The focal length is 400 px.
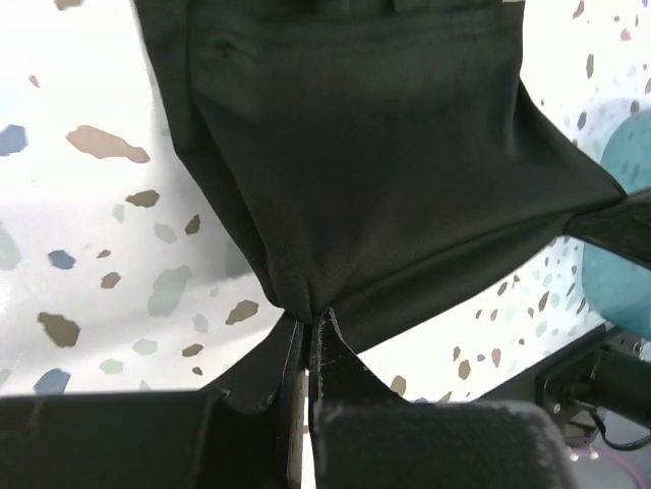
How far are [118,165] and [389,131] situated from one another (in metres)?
0.139

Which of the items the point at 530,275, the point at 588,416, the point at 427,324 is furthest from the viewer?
the point at 588,416

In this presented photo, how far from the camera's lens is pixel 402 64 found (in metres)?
0.230

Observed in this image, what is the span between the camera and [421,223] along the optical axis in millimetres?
198

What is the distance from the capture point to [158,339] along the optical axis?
0.635ft

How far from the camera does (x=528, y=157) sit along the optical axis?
24.8 centimetres

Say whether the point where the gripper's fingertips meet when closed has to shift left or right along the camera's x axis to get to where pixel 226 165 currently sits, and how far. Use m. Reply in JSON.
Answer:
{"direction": "left", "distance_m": 0.039}

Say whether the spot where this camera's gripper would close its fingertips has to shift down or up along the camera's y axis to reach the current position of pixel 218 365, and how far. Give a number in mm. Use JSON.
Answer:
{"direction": "down", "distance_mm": 38}

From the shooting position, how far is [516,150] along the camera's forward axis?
0.252 meters

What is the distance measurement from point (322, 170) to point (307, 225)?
0.037 meters

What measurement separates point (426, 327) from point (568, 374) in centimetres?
20.8

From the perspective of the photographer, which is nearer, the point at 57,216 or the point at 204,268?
the point at 57,216

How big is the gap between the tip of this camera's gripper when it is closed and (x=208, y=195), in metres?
0.079

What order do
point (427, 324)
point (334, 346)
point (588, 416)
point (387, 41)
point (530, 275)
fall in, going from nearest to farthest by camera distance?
point (334, 346) → point (387, 41) → point (427, 324) → point (530, 275) → point (588, 416)

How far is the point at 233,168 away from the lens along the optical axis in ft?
0.580

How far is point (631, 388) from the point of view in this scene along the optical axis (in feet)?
1.248

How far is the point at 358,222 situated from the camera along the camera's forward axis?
0.614ft

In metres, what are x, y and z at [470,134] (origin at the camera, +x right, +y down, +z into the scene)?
(0.087, -0.071, 0.249)

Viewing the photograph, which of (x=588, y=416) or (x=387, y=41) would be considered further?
(x=588, y=416)

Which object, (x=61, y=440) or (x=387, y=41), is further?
(x=387, y=41)

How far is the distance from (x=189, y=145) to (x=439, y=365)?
0.788ft

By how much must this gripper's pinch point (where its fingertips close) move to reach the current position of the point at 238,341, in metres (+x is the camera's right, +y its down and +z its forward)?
(-0.043, 0.027, 0.067)

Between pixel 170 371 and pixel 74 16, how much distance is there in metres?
0.161

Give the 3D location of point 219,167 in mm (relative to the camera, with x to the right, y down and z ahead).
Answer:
(-51, -36, 179)

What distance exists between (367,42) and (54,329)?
21.0 centimetres

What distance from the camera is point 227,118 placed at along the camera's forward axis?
0.598ft

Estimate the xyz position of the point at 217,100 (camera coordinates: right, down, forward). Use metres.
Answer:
(-0.053, -0.067, 0.180)
